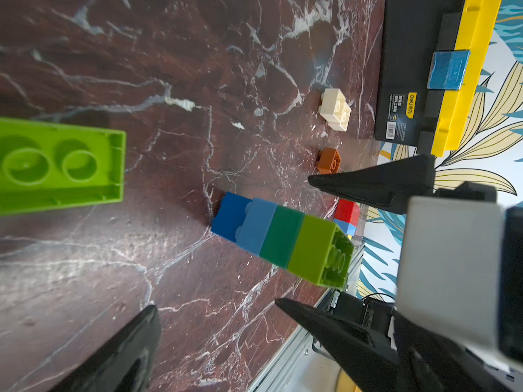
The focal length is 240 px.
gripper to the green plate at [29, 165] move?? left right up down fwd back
left 9.4 cm / up 5.2 cm / forward 2.0 cm
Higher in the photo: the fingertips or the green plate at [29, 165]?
the green plate at [29, 165]
